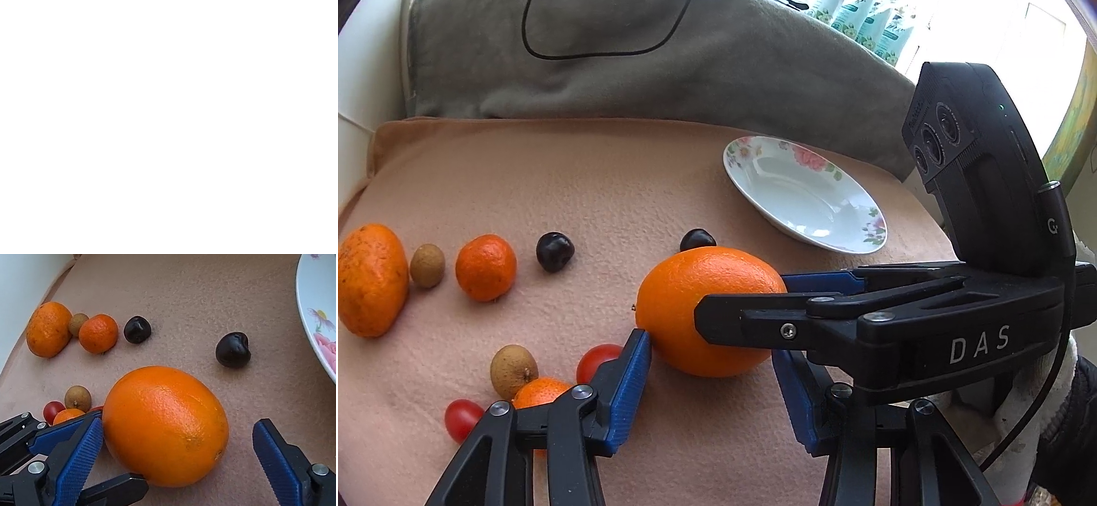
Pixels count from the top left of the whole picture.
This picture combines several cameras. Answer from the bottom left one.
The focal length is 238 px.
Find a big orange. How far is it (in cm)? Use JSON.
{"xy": [166, 427], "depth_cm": 10.2}
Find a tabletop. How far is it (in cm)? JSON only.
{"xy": [212, 277], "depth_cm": 20.8}
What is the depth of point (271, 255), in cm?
18.4
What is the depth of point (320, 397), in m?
0.12
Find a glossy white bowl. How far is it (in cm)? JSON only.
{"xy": [328, 345], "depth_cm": 10.5}
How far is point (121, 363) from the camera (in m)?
0.22
